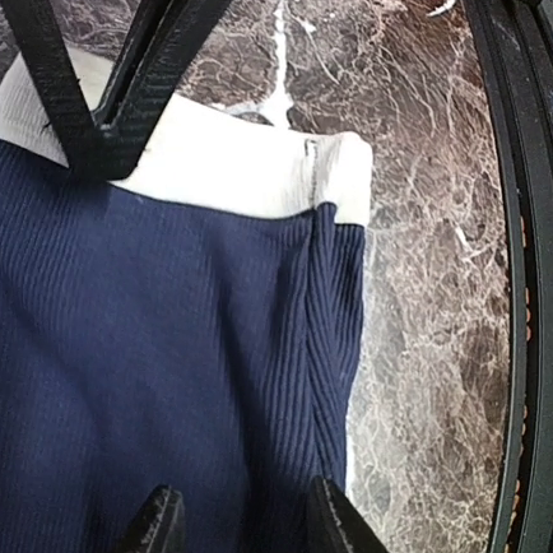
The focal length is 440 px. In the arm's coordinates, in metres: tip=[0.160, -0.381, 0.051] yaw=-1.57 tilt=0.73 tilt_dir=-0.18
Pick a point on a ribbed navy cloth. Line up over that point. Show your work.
Ribbed navy cloth: pixel (121, 344)
Spot straight below the gripper: (231, 482)
Error right in the image ≈ -0.032 m
Error up in the image ≈ 0.041 m
Image right, in the arm's axes = (cos(yaw), sin(yaw)) = (cos(-1.57), sin(-1.57)) = (0.001, -1.000)
Image up, in the arm's axes = (-sin(yaw), cos(yaw)) = (1.000, 0.001)
Move = error right * image right + error up * image up = -0.032 * (0.001, -1.000) + 0.041 * (1.000, 0.001) = (0.041, 0.032) m
Goal = tip + move = (0.160, -0.381) + (0.041, 0.032) = (0.201, -0.349) m
Distance to move = sqrt(0.041^2 + 0.032^2) = 0.052 m
Lined up to begin with (within 0.02 m)? 0.052 >= 0.02, so no
